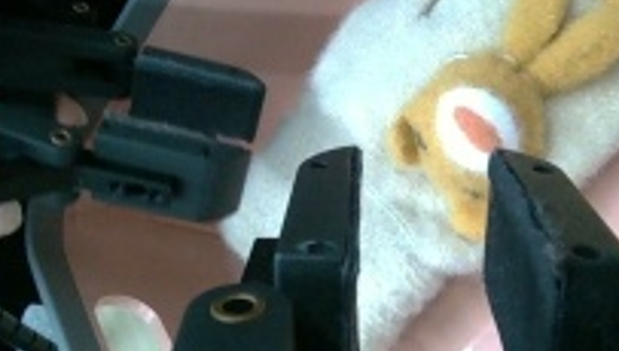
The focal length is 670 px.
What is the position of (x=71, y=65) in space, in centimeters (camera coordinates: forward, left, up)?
(21.5, 7.5, 3.5)

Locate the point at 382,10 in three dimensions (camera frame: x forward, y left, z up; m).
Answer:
(0.212, -0.024, 0.053)

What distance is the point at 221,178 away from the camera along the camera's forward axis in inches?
7.04

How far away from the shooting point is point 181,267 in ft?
0.907

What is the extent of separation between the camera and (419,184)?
0.626 ft

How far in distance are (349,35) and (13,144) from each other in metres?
0.109

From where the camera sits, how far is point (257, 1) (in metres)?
0.260

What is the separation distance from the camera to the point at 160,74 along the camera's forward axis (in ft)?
0.691

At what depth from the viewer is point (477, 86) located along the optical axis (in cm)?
17.3

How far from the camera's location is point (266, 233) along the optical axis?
0.232 m

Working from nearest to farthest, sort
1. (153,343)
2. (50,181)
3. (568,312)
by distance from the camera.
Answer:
(568,312)
(50,181)
(153,343)

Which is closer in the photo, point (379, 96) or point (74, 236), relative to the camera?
point (379, 96)

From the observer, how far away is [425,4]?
202 millimetres

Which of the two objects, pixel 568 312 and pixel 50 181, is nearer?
pixel 568 312

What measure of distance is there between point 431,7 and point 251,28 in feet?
0.289

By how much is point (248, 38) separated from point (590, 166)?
5.75 inches

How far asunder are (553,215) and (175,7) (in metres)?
0.202

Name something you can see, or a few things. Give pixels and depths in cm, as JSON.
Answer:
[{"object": "cream bunny mitten", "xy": [431, 199], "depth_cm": 18.9}]
